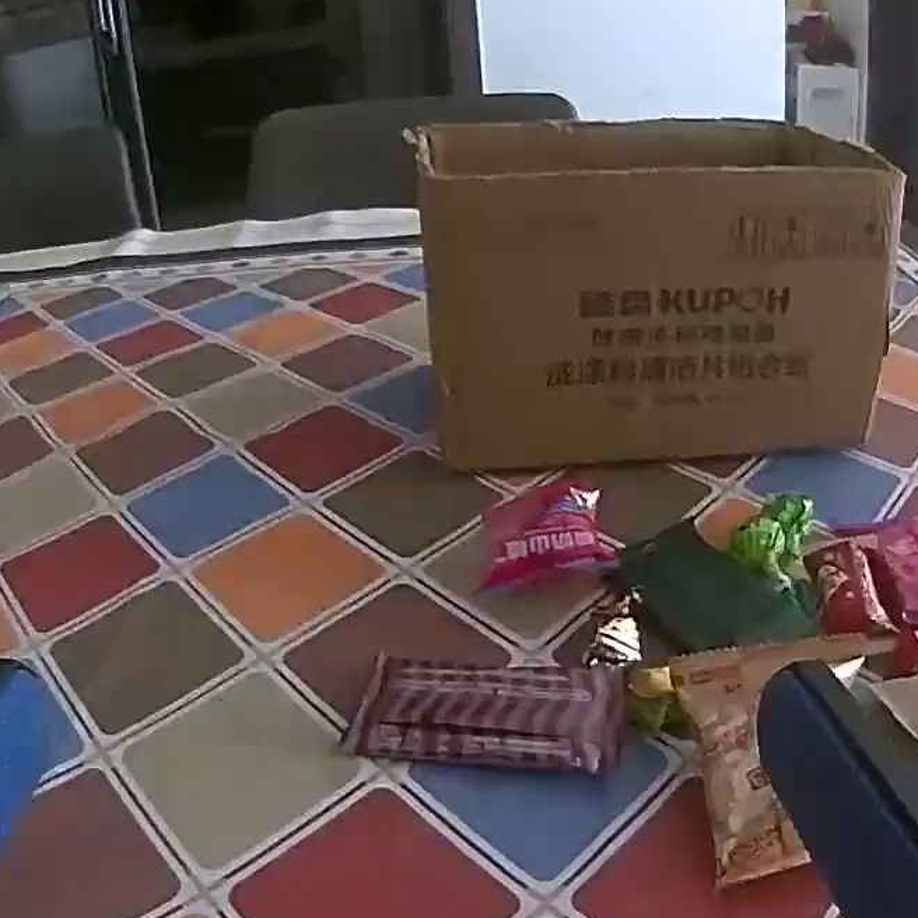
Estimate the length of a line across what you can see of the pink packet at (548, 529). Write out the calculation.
Real size: about 4.6 cm
Edges: (484, 543), (596, 519)
Size in pixels = sqrt((596 - 484)^2 + (543 - 519)^2) = 115 px
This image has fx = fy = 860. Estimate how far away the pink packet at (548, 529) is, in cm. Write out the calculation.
Depth = focal length * real size / size in pixels = 860 * 4.6 / 115 = 34.4 cm
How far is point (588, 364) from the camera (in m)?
0.390
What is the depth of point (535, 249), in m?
0.364
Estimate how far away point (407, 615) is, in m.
0.344
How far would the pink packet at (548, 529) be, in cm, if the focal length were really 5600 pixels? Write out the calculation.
Depth = focal length * real size / size in pixels = 5600 * 4.6 / 115 = 224.0 cm
